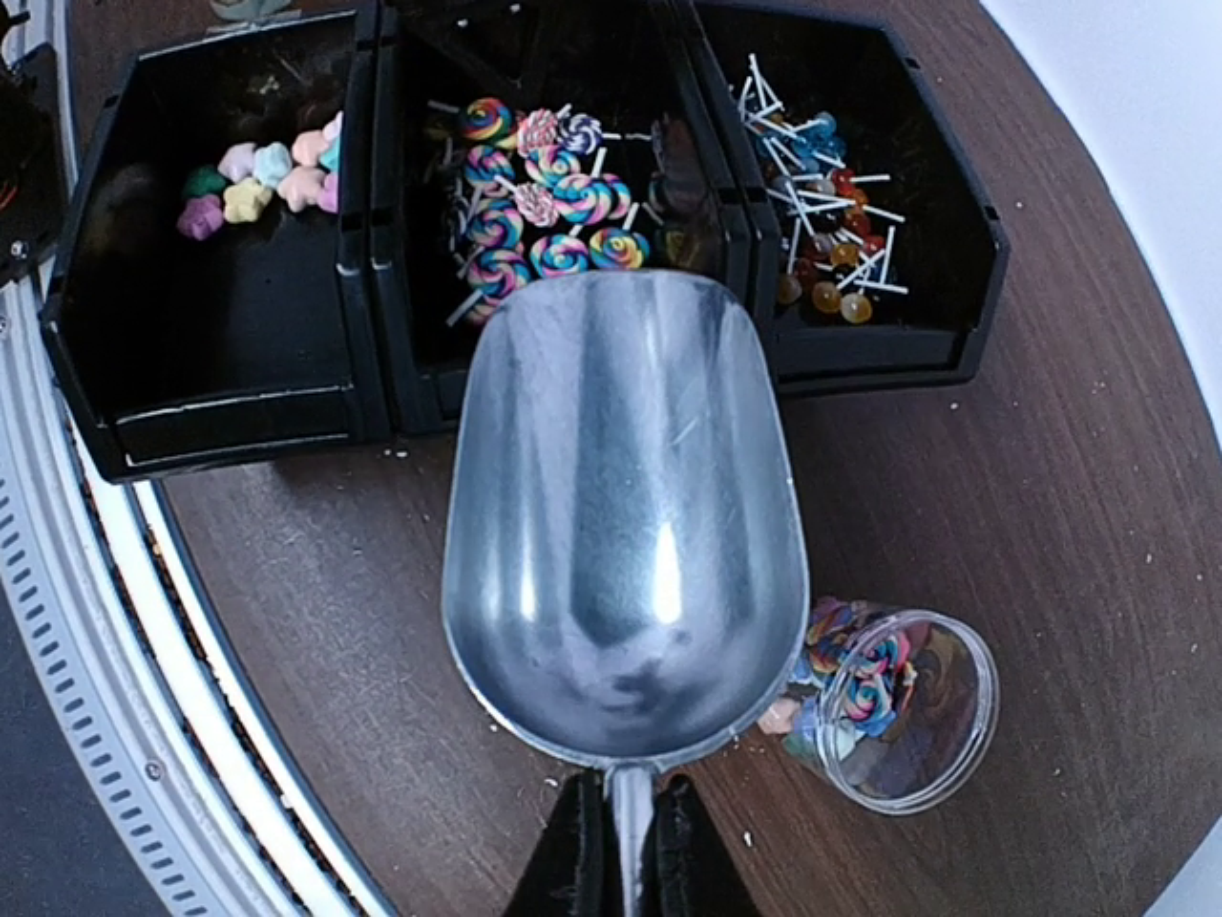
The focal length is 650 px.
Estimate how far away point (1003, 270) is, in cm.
23.3
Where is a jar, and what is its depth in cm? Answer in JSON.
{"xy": [884, 707], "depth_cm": 27.3}
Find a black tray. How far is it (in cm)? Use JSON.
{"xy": [218, 352], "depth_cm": 24.1}
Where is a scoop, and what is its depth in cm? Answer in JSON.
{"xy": [625, 587], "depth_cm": 9.8}
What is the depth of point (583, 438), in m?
0.10
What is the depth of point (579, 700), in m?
0.09
